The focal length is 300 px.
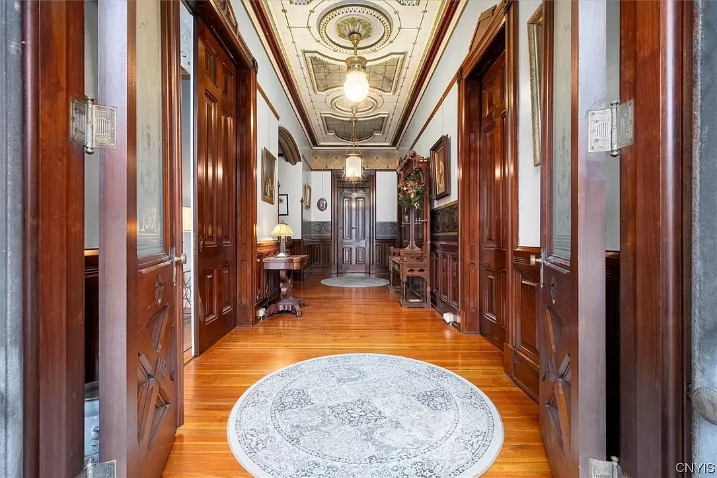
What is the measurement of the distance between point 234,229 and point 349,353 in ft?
6.43

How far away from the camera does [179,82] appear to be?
5.37 feet

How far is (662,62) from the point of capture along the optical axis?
0.77 meters

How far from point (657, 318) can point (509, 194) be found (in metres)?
1.74

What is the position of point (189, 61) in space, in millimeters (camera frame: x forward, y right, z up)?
(2816, -1579, 1653)

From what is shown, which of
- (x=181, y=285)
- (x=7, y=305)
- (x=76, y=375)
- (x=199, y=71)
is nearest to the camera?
(x=7, y=305)

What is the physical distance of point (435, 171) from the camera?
15.0ft

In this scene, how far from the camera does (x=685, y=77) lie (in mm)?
750

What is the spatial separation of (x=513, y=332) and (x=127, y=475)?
232cm

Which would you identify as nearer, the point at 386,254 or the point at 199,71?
the point at 199,71

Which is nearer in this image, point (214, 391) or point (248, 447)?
point (248, 447)

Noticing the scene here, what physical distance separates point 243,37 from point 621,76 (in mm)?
3705

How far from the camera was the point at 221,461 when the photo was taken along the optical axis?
1.40 metres

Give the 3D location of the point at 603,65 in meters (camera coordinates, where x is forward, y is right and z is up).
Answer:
(0.98, 0.80, 0.57)

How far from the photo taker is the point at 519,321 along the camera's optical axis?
2.24 meters

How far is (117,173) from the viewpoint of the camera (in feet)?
3.16

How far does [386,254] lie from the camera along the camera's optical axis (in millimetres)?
8867

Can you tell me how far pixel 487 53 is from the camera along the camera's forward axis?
9.62 ft

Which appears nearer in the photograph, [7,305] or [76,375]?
[7,305]

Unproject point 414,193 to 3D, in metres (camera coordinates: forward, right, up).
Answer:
(4.85, 0.90, 0.73)

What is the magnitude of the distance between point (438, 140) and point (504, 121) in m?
1.71

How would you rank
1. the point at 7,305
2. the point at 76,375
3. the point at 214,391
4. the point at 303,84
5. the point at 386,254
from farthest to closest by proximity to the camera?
1. the point at 386,254
2. the point at 303,84
3. the point at 214,391
4. the point at 76,375
5. the point at 7,305

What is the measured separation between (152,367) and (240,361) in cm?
141
